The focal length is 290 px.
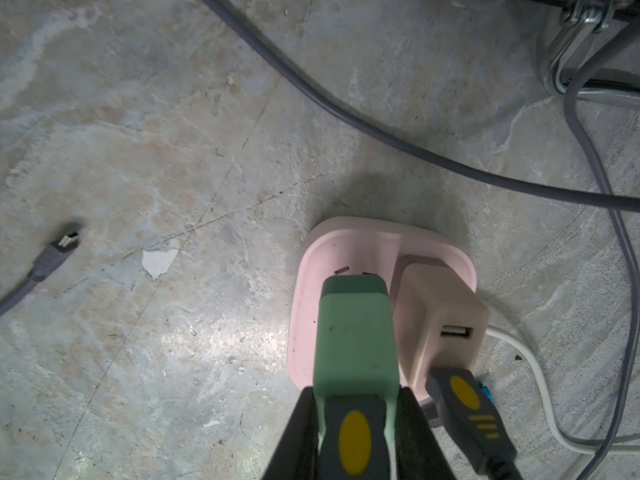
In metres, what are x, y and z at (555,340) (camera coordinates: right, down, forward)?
(0.176, 0.070, 0.195)

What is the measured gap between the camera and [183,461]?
8.51 inches

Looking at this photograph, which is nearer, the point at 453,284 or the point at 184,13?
the point at 453,284

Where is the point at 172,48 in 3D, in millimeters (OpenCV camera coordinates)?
(-68, -83, 144)

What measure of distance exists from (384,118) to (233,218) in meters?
0.097

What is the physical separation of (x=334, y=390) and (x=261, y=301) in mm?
110

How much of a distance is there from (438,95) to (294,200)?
9.4cm

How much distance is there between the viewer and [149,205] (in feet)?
0.540

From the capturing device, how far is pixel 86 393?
0.648 feet

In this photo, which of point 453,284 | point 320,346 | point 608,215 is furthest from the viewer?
point 608,215

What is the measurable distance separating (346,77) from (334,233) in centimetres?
7.5

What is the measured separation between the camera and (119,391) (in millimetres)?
198

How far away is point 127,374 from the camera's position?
0.637 ft

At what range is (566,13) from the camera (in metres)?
0.114

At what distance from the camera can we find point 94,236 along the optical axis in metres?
0.169

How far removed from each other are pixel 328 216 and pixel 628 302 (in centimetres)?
23.0

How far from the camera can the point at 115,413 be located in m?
0.203

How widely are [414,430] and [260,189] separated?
13.0 cm

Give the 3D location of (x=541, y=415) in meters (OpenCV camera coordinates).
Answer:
(0.181, 0.134, 0.215)

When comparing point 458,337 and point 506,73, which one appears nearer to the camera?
point 458,337

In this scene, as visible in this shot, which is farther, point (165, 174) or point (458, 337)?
point (165, 174)

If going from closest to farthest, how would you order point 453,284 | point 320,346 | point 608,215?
point 320,346, point 453,284, point 608,215

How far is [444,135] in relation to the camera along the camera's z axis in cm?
15.5
